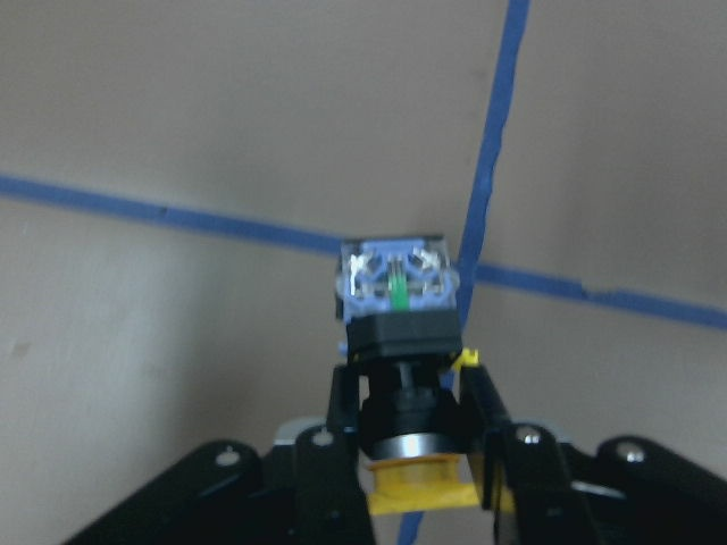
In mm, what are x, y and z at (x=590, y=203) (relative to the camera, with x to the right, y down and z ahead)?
(100, -31, 245)

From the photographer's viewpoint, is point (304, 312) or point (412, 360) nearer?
point (412, 360)

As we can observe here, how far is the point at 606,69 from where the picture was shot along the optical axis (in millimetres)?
245

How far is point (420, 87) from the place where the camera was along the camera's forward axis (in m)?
0.241

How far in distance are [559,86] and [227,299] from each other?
0.589 ft

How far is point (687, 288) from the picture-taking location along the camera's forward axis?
9.77 inches

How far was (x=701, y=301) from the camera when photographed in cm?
24.9

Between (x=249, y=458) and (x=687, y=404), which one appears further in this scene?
(x=687, y=404)

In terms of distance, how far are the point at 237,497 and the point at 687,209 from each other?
0.238 metres

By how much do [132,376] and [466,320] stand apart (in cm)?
15.2

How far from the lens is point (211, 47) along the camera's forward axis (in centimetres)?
23.7

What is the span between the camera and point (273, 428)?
0.790 feet

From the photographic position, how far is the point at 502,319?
24.4cm

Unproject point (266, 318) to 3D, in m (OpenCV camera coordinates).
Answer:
(-0.048, 0.021, 0.239)

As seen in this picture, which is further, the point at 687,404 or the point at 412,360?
the point at 687,404

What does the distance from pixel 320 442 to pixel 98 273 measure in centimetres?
16.9

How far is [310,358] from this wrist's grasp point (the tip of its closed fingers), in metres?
0.091

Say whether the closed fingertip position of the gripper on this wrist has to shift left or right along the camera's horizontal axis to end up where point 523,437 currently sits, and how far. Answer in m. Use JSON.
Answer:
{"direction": "right", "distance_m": 0.020}

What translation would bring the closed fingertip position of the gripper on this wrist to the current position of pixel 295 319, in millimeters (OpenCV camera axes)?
(-46, -17, 81)

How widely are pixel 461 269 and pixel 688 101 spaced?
0.133 meters

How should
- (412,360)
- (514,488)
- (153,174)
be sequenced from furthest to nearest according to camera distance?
(153,174)
(412,360)
(514,488)

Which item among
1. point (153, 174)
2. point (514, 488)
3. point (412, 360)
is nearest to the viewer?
point (514, 488)

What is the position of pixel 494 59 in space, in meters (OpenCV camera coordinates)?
(0.056, -0.097, 0.243)

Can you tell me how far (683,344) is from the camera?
24.9 centimetres

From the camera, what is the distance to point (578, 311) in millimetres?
246

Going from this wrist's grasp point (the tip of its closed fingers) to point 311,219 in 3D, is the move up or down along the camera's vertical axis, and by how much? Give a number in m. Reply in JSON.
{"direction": "up", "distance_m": 0.062}

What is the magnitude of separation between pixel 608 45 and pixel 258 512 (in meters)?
0.245
